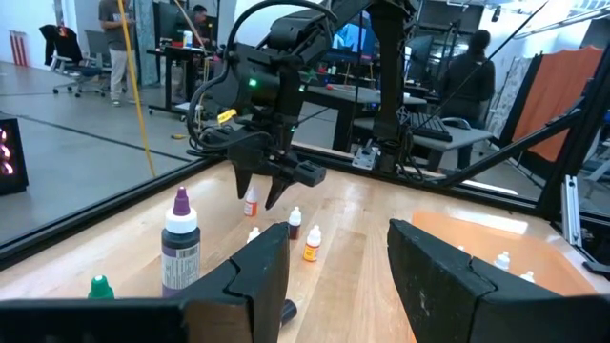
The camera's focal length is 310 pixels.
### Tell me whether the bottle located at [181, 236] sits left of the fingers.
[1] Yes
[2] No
1

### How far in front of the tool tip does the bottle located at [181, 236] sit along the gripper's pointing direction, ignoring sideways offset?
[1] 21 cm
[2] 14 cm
2

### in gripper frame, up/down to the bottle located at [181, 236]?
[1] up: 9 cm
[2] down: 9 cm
2

